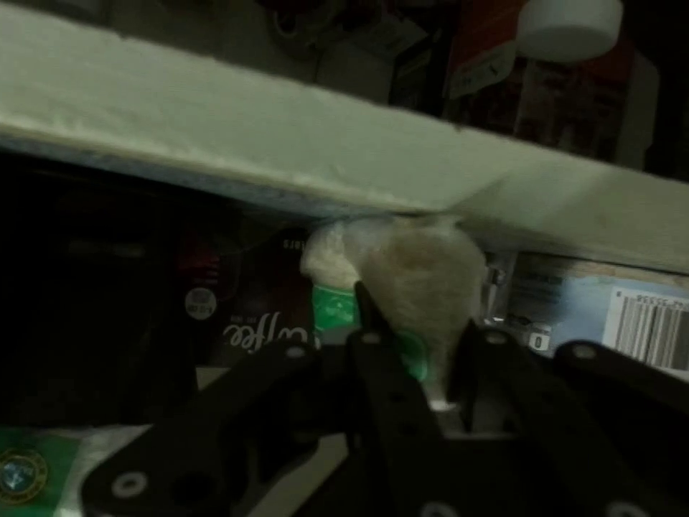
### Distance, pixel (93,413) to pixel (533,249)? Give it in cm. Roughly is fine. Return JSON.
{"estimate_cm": 18}

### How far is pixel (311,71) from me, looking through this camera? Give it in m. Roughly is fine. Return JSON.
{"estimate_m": 0.43}

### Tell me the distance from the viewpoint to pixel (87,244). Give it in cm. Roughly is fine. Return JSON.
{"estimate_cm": 20}

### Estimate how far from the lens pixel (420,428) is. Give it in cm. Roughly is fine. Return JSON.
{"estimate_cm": 9}

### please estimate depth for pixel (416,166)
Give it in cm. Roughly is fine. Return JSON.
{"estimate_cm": 13}

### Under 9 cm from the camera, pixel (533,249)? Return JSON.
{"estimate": false}

